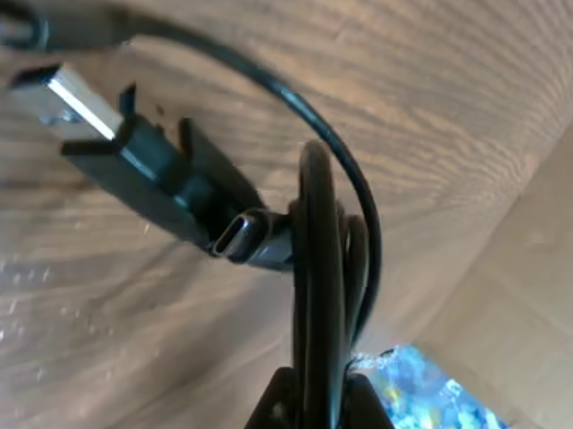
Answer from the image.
Given the silver-tipped flat plug near 58,97 and the spot at 446,58, the farther one from the lens is the spot at 446,58.
The distance between the camera and the small oval-mouthed plug near 242,231 comes out to 13.2 centimeters.
From the viewpoint of this photo, the spot at 88,274 is 15.2 centimeters away.
Of the spot at 127,395 and the spot at 291,281, the one with the larger depth is the spot at 291,281.
